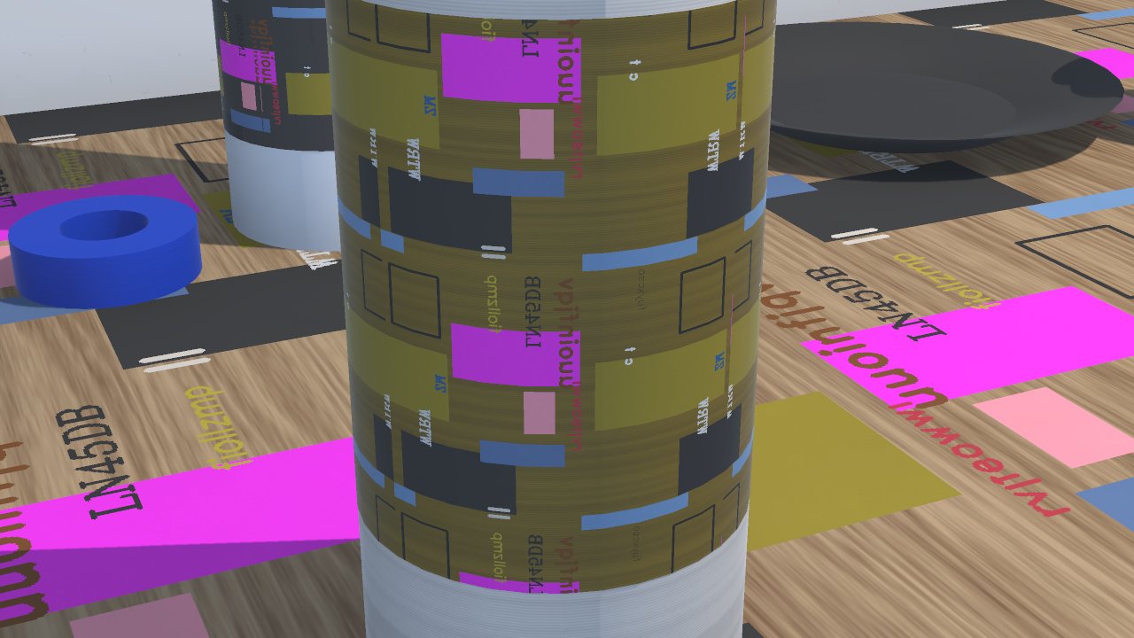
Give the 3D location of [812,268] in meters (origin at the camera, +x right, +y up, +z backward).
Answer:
(0.092, 0.019, -0.572)

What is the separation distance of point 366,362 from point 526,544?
48 mm

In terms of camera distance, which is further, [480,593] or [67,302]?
[67,302]

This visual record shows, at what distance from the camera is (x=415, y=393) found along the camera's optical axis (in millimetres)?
298

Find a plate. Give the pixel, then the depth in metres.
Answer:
(927, 87), 0.789 metres

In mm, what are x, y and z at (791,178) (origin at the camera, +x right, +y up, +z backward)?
(98, 61, -668)

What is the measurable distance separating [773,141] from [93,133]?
32.2 cm

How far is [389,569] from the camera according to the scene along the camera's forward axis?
323 millimetres

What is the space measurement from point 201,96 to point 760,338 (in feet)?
1.29

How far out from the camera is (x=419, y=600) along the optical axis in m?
0.32

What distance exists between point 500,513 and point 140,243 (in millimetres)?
287

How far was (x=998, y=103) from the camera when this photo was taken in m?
0.76

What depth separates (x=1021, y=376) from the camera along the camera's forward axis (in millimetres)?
488

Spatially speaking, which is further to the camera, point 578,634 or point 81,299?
point 81,299

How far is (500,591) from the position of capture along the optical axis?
307 millimetres

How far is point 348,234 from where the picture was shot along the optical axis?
0.992 feet

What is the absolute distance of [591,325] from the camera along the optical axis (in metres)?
0.28

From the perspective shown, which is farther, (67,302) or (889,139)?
(889,139)
